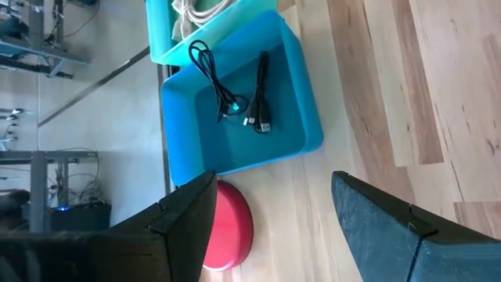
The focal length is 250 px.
Operator: how far is the teal bin at (x=225, y=19) off the gripper line vertically in the hand cam
I need it in centimeters.
Robot: up by 10.0
Operator: Project the fingertip-to-blue bin at (x=221, y=147) vector onto the approach axis: how long is it? I need it in centimeters. Number only.
Robot: 32.0
Operator: Along the line the hand is pointing, how far ahead of the fingertips does the teal bin at (x=225, y=19) lie? I need it in centimeters. Number only.
Robot: 32.6
